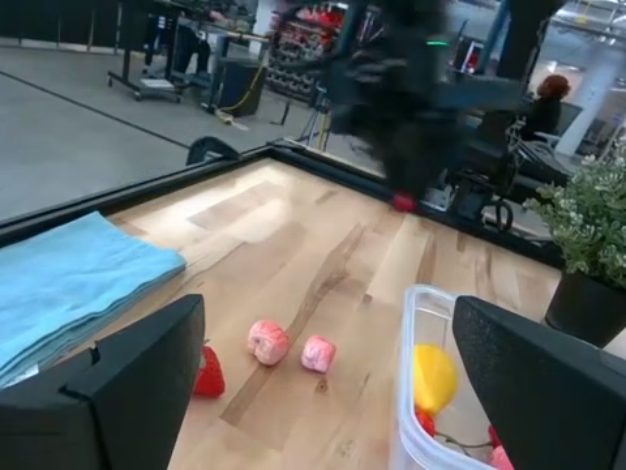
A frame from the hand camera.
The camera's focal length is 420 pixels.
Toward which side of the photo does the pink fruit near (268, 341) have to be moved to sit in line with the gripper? Right.
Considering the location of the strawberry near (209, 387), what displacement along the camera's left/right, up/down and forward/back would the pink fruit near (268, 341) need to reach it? 0.037m to the left; 0.022m down; 0.036m back.
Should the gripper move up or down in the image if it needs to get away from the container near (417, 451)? Up.
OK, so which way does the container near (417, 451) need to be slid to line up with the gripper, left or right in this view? Left.
